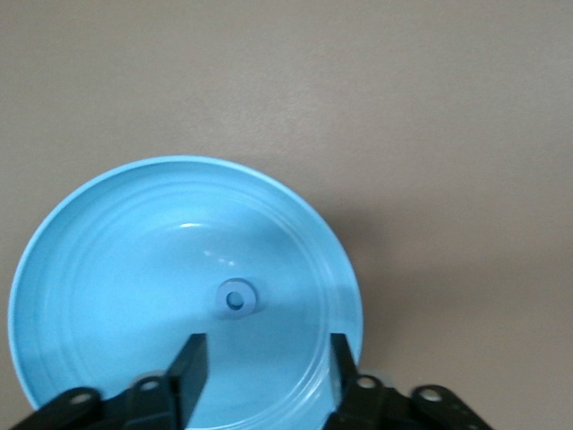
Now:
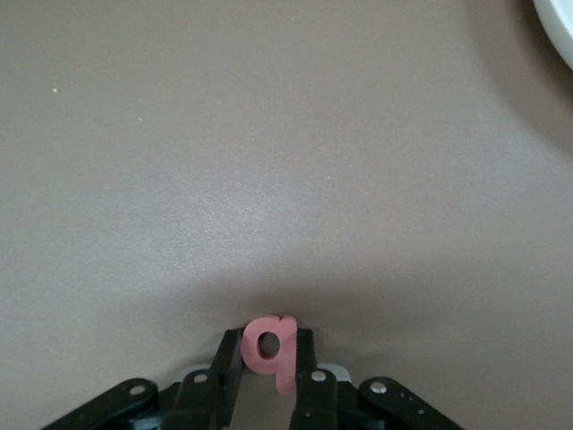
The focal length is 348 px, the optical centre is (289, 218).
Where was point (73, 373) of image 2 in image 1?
[554, 72]
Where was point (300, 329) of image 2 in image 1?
on the gripper
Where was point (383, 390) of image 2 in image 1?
on the gripper
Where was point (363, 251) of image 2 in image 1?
out of view
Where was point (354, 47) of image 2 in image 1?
out of view
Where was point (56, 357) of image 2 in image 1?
[543, 59]
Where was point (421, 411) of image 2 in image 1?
on the gripper
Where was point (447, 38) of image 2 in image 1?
out of view
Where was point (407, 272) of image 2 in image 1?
out of view
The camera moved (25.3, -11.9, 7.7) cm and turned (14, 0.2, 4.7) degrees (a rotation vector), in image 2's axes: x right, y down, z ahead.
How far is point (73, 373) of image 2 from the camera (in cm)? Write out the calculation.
Match in image 1: (554, 72)
Lens distortion: small
Corrected for the turn = (554, 72) rotated by (-14, -0.2, -4.7) degrees = (524, 146)
Disparity in x = 524 - 73 = 451 px
Pixels from centre = 524 - 289 = 235 px
Depth = (focal length * move right - pixels from centre * move ahead) / disparity = (348 * 25.3 - 235 * 7.7) / 451 = (8804.4 - 1809.5) / 451 = 6994.9 / 451 = 15.5 cm
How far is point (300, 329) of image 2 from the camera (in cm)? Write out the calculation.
Match in image 1: it moves with the camera, so can't triangulate
Depth by eye ≈ 15.9 cm
